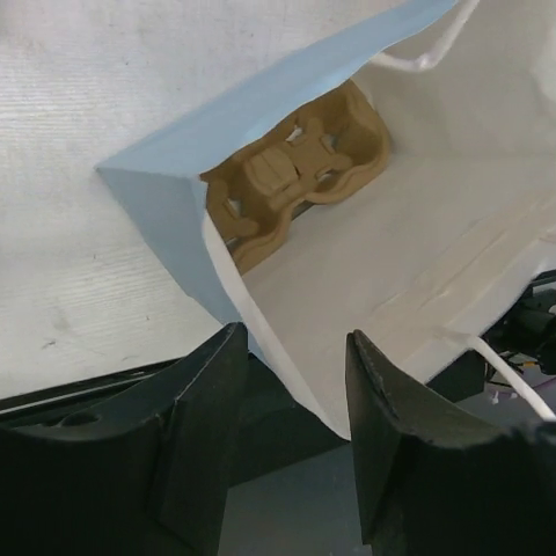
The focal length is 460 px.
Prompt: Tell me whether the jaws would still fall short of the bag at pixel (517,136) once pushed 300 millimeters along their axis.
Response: No.

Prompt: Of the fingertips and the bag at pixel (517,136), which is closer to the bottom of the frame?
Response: The fingertips.

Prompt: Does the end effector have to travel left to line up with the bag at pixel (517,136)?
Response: No.

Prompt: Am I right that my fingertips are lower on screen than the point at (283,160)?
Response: Yes.

